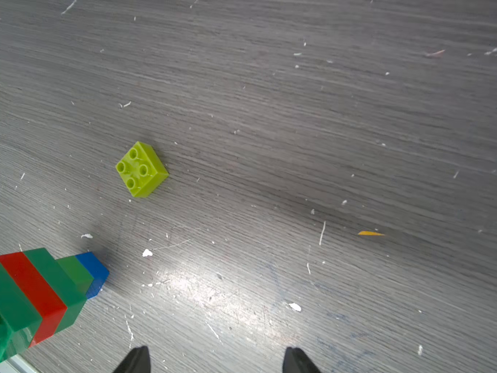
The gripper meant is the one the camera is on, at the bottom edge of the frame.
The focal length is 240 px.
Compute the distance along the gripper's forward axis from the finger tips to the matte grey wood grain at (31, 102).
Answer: About 24.3 centimeters
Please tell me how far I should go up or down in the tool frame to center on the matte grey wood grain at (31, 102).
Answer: Up by 7.6 centimeters
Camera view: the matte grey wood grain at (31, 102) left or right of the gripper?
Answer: Left
